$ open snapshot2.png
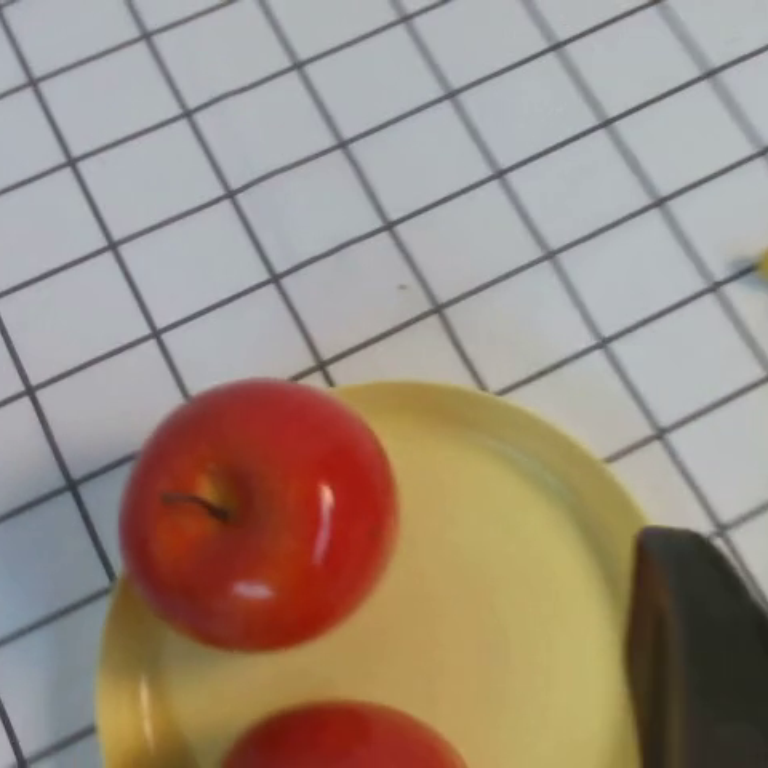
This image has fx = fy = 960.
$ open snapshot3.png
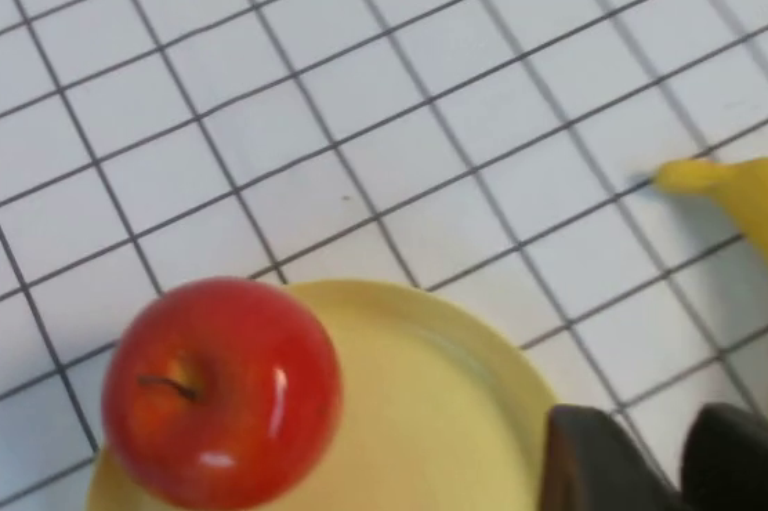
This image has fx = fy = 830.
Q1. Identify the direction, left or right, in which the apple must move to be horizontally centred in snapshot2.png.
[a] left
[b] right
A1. [b]

